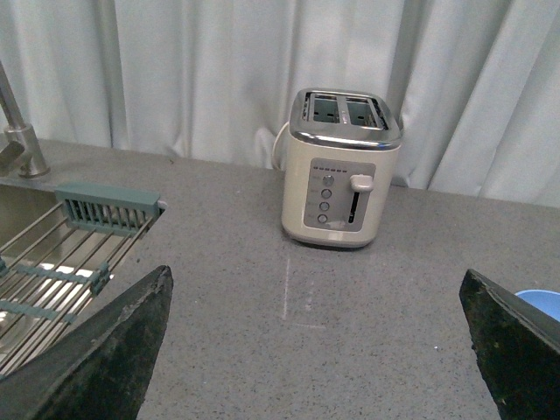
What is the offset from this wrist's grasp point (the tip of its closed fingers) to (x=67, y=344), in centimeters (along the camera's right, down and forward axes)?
(-5.2, 0.7, -3.4)

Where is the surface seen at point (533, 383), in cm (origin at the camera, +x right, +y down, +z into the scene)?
(5.4, 3.6, 7.3)

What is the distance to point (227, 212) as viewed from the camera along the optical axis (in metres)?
0.617

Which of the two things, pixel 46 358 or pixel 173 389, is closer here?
pixel 46 358

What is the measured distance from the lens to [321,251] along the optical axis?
538mm

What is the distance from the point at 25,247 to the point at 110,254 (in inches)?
6.01

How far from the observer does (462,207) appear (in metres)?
0.674

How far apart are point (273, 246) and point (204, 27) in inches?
16.70

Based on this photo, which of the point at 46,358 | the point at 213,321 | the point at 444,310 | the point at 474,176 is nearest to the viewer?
the point at 46,358

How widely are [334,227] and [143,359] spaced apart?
1.425 ft

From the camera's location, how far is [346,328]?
0.420 meters

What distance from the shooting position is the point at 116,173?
0.716m

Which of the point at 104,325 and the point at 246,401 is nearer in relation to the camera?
the point at 104,325

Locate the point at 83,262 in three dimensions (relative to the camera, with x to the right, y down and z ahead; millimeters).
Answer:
(-334, 81, 591)

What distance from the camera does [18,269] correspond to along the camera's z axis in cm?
55.8

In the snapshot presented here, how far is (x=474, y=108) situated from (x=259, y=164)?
1.407ft

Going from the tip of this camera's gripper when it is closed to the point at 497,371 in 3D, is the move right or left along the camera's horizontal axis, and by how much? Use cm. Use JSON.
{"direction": "right", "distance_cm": 4.2}

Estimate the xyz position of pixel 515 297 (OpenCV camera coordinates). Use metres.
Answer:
(0.058, 0.020, 0.085)

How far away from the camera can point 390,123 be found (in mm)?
492

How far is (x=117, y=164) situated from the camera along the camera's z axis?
750mm

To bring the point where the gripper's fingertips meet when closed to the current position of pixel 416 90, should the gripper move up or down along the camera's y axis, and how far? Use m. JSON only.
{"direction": "up", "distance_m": 0.233}

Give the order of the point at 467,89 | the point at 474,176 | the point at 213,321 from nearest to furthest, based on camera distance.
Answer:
1. the point at 213,321
2. the point at 467,89
3. the point at 474,176

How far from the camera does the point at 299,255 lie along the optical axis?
0.525m

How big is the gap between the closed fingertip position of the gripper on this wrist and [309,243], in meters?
0.451

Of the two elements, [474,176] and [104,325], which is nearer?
[104,325]

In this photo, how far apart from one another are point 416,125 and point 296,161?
0.295 meters

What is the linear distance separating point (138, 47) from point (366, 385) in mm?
681
